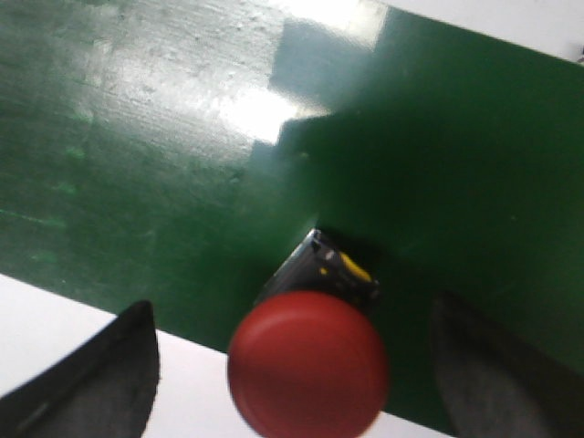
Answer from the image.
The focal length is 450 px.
Prompt: Give me the in-plane correction for aiming the gripper at the red button at <307, 365>. (in centimeters) Leave out the unit. Count right and down as positive.
Response: [+0.2, +0.5]

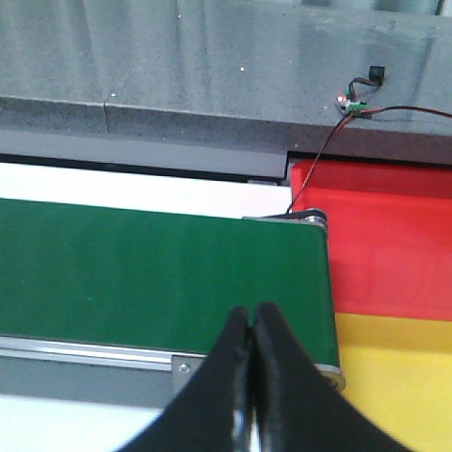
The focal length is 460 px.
Prompt: Give me the in-plane correction for aiming the gripper at the adjoining yellow plastic tray at <446, 386>. (in centimeters) Leave out the unit. Positive means right and down.
Response: [+15.4, +18.9]

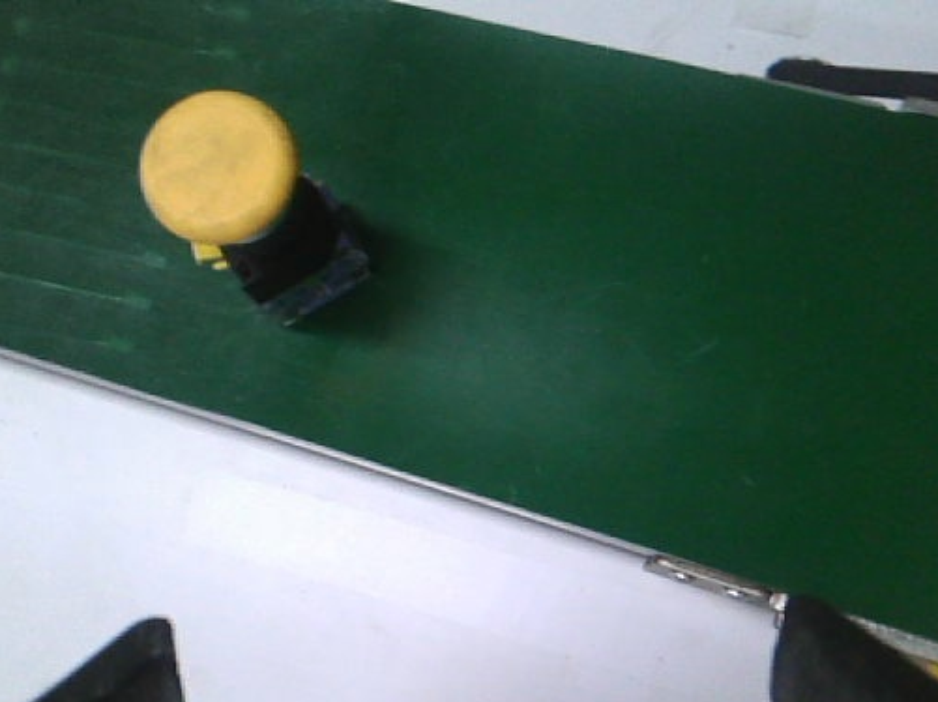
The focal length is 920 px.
Prompt: Give me the in-plane correction for aiming the gripper at the yellow cap at <219, 167>. (in centimeters) Leave out the unit. Use signs: + is right and down.
Response: [-6.5, -5.1]

